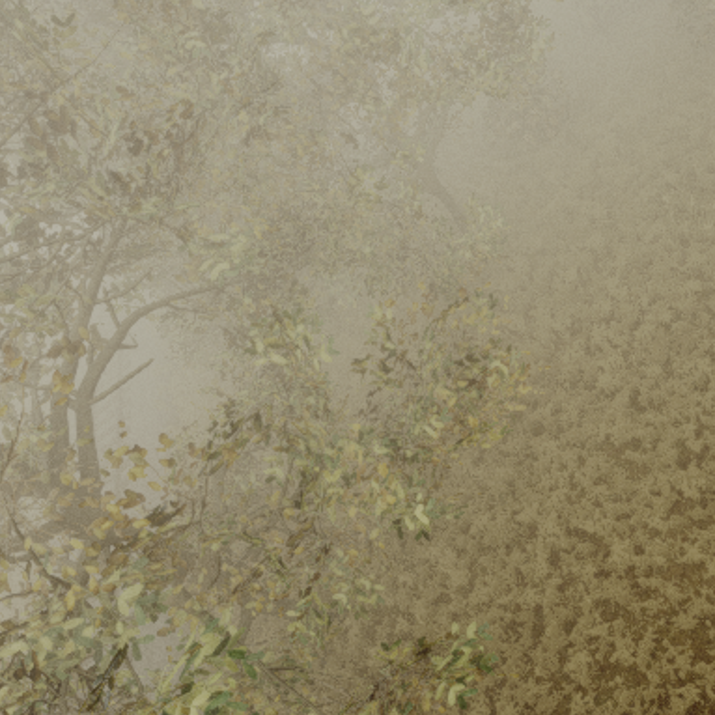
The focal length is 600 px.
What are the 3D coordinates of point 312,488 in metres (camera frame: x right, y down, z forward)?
(-0.52, 1.71, 7.82)

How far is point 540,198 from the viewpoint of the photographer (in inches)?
779

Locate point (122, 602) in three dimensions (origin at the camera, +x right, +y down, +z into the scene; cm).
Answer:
(-240, 259, 660)

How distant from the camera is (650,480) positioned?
1113cm

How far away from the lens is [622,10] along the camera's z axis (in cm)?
2442

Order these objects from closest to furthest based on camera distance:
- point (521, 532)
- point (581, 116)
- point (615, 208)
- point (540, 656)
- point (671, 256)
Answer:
point (540, 656), point (521, 532), point (671, 256), point (615, 208), point (581, 116)

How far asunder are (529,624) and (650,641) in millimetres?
2304

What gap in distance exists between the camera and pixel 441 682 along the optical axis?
6.93m

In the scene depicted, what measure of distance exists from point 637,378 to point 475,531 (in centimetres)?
505

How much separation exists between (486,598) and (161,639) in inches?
369

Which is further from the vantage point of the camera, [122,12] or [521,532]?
[521,532]

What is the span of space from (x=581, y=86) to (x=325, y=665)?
21272mm

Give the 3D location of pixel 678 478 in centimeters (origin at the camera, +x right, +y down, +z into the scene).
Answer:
(619, 234, 1057)

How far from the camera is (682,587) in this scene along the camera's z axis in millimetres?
9801

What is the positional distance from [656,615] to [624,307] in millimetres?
7288

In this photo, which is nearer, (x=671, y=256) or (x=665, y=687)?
(x=665, y=687)

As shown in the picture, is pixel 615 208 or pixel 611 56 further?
pixel 611 56

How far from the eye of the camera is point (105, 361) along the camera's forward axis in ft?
35.3

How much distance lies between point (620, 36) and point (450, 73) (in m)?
14.7

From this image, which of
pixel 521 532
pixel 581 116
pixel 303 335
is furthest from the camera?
pixel 581 116

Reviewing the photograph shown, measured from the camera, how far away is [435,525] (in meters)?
14.0

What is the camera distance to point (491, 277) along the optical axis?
59.6 ft

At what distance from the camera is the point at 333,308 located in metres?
21.0
